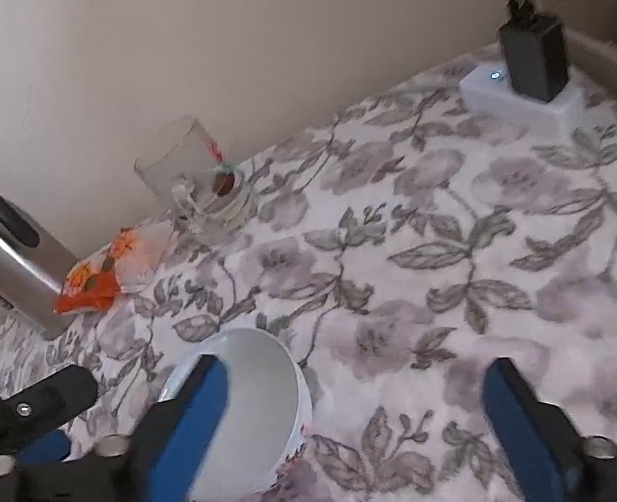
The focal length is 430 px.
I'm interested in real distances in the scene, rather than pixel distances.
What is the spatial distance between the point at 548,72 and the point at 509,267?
156mm

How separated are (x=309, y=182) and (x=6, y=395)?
1.839 feet

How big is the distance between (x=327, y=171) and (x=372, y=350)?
0.679 ft

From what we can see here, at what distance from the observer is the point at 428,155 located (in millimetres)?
360

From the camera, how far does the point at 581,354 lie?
19.6 centimetres

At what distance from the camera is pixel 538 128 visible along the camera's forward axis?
0.305 metres

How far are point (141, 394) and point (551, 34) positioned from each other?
0.457 m

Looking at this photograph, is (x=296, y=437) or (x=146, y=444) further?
(x=296, y=437)

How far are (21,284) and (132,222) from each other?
19.8 cm

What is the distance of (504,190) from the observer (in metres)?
0.295

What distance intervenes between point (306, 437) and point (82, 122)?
1.570 ft

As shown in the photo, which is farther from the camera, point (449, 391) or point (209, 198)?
point (209, 198)

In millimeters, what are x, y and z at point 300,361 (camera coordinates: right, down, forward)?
(-7, 78, 293)

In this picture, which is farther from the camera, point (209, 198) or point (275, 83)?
point (275, 83)

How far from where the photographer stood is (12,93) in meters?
0.444

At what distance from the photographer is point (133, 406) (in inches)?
13.88

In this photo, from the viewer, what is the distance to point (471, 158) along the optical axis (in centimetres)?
33.1

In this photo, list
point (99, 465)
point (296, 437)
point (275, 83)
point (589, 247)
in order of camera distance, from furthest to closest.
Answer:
1. point (275, 83)
2. point (589, 247)
3. point (296, 437)
4. point (99, 465)

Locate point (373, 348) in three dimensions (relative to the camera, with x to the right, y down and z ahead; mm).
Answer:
(42, 63, 270)

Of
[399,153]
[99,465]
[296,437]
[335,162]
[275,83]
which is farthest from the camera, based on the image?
[275,83]

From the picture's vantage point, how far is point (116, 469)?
0.069 meters

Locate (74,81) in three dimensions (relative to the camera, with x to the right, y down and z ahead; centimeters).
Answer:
(-30.3, -21.2, 45.2)

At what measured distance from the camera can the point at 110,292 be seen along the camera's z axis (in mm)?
453
